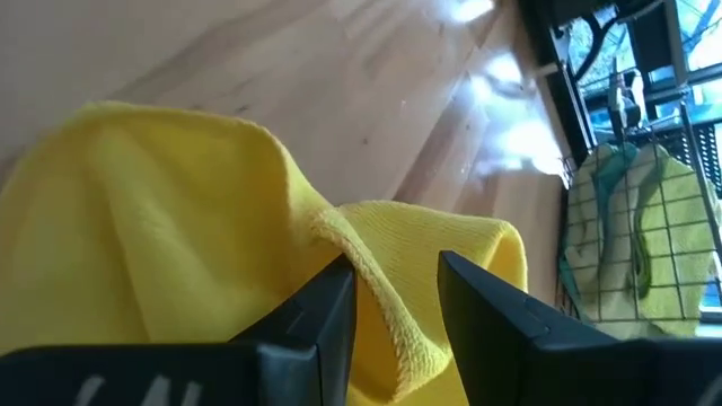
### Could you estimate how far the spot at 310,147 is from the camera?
14.3 centimeters

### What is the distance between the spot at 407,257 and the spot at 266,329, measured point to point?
6.9 centimeters

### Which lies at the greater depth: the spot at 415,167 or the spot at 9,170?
the spot at 415,167

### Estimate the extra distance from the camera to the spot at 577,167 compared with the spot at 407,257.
38.3 centimeters

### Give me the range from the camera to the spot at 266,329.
6.2 centimeters

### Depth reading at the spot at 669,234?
34.2 centimeters

